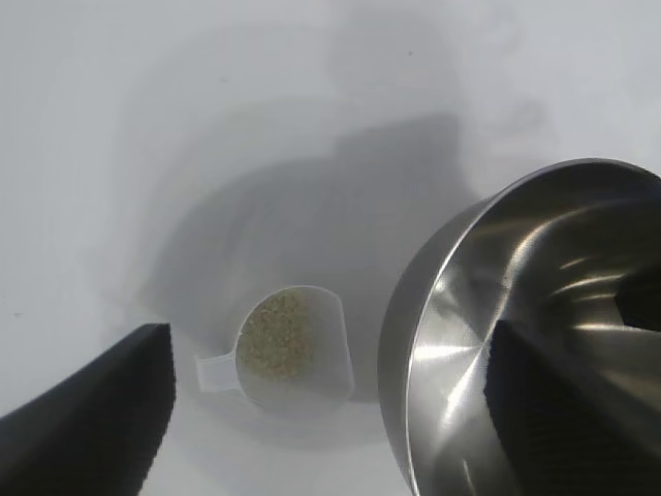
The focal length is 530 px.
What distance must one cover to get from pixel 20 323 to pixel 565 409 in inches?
12.19

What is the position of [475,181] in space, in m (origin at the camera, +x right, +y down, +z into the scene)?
(0.106, -0.040, 0.407)

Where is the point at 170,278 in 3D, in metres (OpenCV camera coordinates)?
(-0.104, 0.028, 0.333)

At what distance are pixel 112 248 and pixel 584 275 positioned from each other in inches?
11.38

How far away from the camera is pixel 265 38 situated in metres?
0.357

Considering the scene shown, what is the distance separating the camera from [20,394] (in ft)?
1.000

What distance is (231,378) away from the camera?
0.275m

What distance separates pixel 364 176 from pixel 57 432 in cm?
31.6

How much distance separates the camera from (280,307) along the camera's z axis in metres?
0.346

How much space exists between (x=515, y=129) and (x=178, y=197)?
262 mm

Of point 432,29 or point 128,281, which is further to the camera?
point 432,29

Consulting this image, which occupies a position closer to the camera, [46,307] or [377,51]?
[46,307]

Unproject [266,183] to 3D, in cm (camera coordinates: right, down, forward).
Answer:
(-4.7, -3.4, 35.5)

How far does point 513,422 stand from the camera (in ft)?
0.355

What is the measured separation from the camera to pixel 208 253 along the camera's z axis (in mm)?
341

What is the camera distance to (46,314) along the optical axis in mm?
310

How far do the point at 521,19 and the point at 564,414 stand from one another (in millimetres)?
408

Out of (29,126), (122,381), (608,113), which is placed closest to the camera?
(122,381)

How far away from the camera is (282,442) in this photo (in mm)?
355

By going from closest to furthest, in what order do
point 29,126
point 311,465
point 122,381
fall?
point 122,381 < point 29,126 < point 311,465

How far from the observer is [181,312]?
33.5 cm

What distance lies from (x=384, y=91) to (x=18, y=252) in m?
0.258

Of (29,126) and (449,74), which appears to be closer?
(29,126)
